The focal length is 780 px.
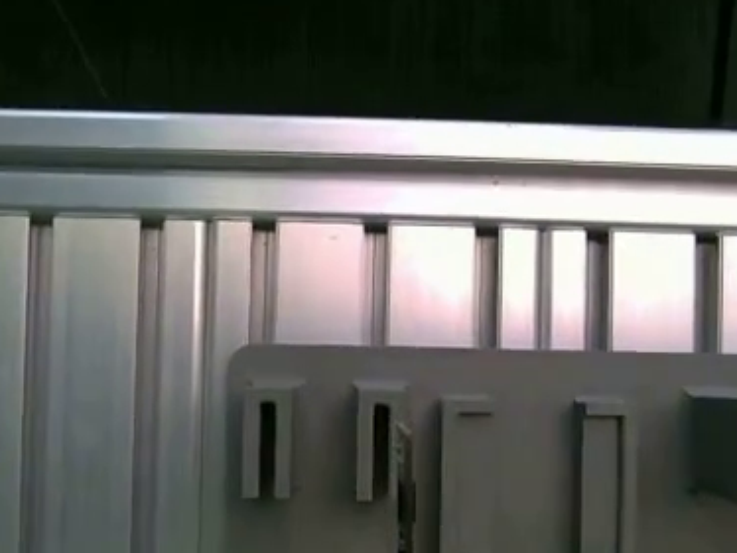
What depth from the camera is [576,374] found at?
0.267 meters

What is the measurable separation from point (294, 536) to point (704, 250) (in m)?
0.177

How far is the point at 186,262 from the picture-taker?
10.81 inches

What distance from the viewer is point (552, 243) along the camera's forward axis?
280mm

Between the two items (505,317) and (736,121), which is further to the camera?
(736,121)

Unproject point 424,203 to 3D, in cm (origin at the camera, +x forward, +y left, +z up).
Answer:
(27.9, -2.0, 2.5)

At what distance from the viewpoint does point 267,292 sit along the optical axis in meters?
0.276

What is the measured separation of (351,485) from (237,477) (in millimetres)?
39

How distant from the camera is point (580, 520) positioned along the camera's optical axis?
10.04 inches

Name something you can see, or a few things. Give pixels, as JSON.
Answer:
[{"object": "ram", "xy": [401, 528]}]

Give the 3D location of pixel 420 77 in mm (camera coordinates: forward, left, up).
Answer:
(1106, -71, 270)

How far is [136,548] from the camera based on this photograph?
26.1 cm

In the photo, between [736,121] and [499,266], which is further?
[736,121]

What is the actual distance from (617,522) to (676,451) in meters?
0.034

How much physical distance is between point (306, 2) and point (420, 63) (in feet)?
0.580

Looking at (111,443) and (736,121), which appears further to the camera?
(736,121)

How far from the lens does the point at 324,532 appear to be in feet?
0.846

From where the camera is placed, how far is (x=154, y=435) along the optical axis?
266 mm
